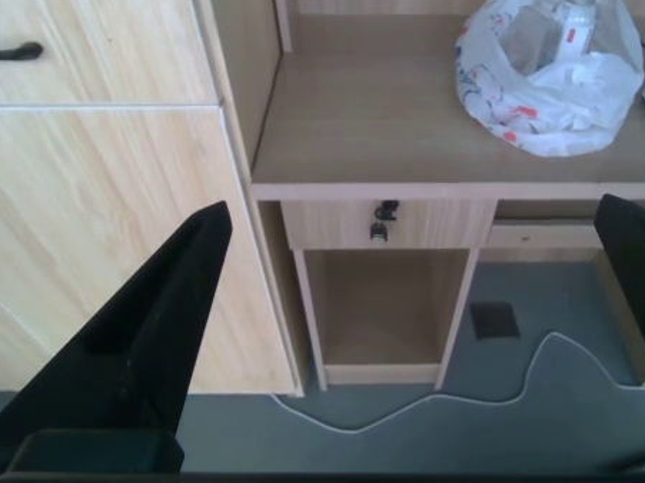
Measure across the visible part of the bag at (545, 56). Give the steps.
True span ≈ 22.3 cm
Edge pixels: (471, 16), (631, 103)
Span in pixels = √((631 - 471)² + (103 - 16)²) = 182 px
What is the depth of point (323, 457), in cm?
90.2
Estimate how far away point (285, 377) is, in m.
0.860
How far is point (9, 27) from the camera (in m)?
0.381
